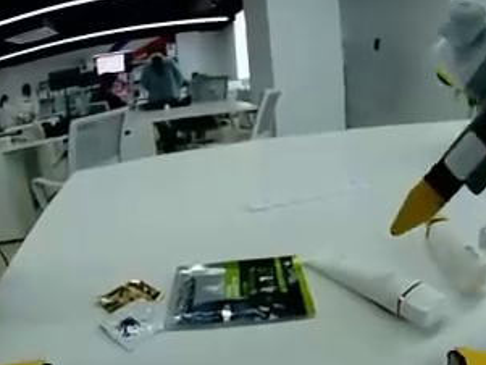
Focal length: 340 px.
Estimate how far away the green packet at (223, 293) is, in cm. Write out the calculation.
Physical size ≈ 15.9 cm
Edges: (170, 299), (307, 286)
Size in pixels = √((307 − 170)² + (299 − 286)²) = 138 px
Distance = focal length × physical size ÷ size in pixels = 340 × 15.9 ÷ 138 = 39.2 cm
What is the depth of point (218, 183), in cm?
77.4
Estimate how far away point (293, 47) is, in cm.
290.6
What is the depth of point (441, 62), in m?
0.23
